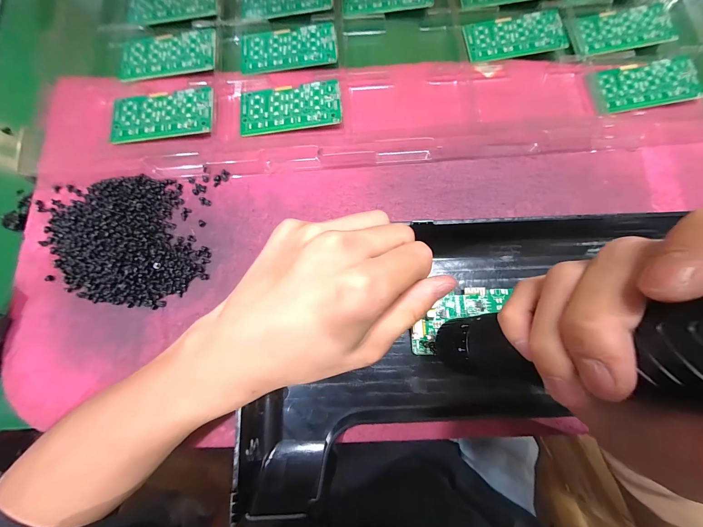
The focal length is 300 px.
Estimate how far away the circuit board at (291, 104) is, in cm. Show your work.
Endpoints: (239, 115), (341, 101)
True span ≈ 9.6 cm
Span in pixels = √((341 − 239)² + (115 − 101)²) = 103 px
Depth = focal length × true span ÷ span in pixels = 300 × 9.6 ÷ 103 = 28.0 cm
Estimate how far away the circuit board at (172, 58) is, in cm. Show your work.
Endpoints: (119, 62), (215, 49)
True span ≈ 9.5 cm
Span in pixels = √((215 − 119)² + (62 − 49)²) = 97 px
Depth = focal length × true span ÷ span in pixels = 300 × 9.5 ÷ 97 = 29.4 cm
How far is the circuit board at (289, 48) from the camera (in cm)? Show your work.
Endpoints: (239, 54), (336, 42)
True span ≈ 9.6 cm
Span in pixels = √((336 − 239)² + (54 − 42)²) = 98 px
Depth = focal length × true span ÷ span in pixels = 300 × 9.6 ÷ 98 = 29.4 cm
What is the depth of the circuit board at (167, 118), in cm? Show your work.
Endpoints: (111, 123), (212, 108)
True span ≈ 9.5 cm
Span in pixels = √((212 − 111)² + (123 − 108)²) = 102 px
Depth = focal length × true span ÷ span in pixels = 300 × 9.5 ÷ 102 = 27.9 cm
